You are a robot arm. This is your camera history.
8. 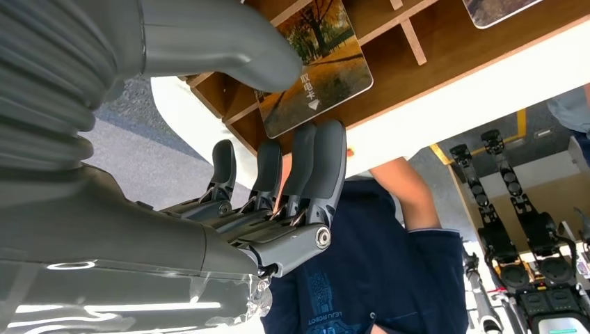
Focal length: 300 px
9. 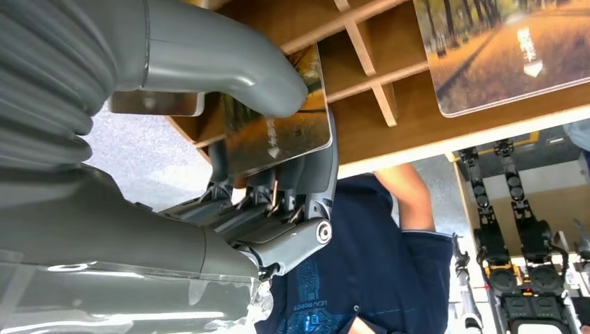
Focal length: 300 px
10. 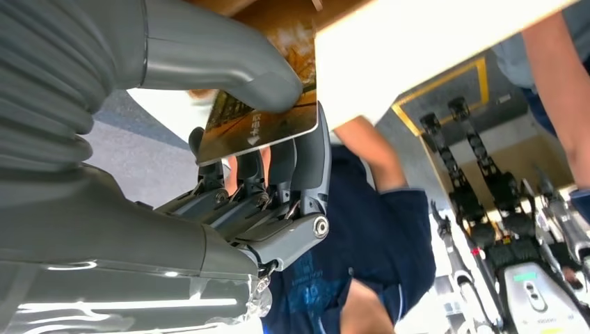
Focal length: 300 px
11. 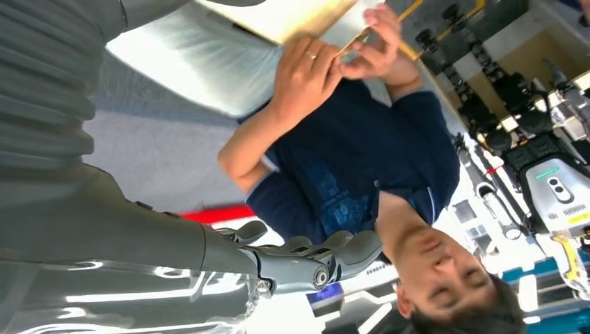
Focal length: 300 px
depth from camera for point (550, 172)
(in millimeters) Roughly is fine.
about 1560mm
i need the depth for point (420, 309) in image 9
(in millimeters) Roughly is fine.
about 661mm
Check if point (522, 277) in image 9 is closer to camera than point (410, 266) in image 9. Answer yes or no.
no
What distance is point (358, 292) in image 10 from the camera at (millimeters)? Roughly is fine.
about 678mm
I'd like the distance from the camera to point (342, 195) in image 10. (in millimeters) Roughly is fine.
about 773mm
